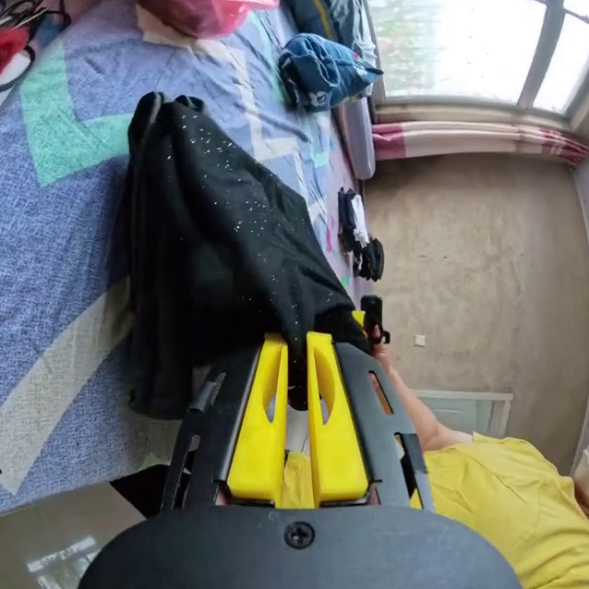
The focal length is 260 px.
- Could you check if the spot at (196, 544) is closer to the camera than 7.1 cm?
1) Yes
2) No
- 1)
